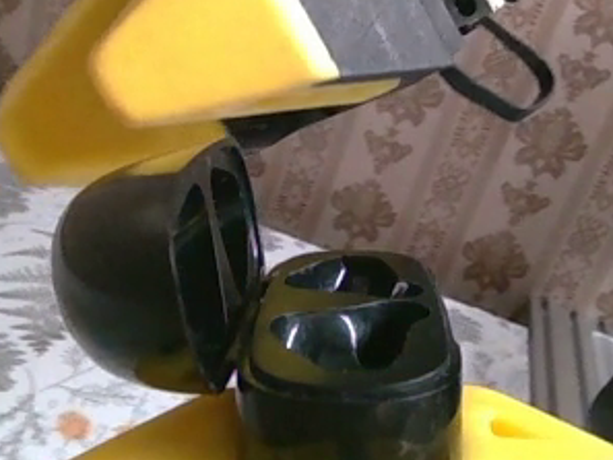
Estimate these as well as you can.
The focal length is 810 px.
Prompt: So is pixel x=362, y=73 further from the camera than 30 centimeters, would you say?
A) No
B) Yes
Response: A) No

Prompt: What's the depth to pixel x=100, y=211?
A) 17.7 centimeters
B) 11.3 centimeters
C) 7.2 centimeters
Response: C) 7.2 centimeters

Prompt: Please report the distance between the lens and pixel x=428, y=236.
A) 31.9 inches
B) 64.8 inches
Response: A) 31.9 inches

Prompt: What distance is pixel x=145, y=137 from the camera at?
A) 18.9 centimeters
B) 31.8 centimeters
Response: A) 18.9 centimeters

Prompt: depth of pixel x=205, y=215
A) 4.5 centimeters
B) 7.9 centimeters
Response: B) 7.9 centimeters

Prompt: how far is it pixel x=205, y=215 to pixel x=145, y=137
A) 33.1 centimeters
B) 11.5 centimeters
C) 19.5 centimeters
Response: B) 11.5 centimeters

